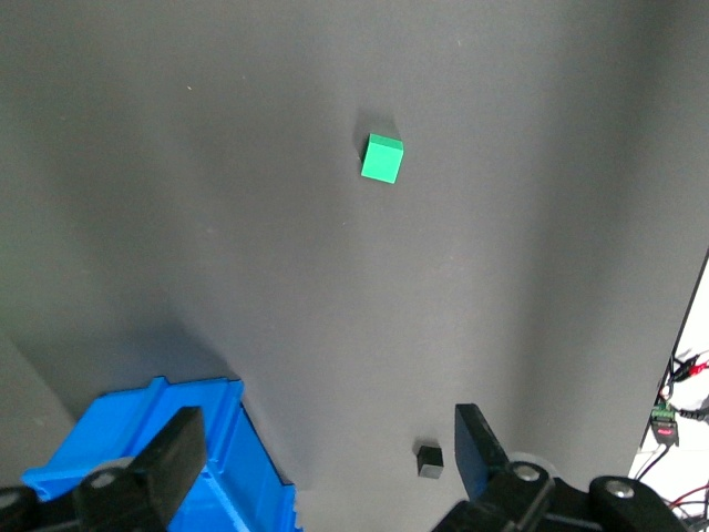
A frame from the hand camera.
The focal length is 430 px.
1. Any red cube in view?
Nope
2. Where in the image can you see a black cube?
(430, 460)
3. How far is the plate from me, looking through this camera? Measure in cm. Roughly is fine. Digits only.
Can't see any plate
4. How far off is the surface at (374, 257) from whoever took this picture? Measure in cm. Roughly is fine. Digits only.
52
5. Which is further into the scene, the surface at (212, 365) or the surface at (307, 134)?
surface at (212, 365)
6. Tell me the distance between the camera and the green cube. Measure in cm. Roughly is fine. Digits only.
43
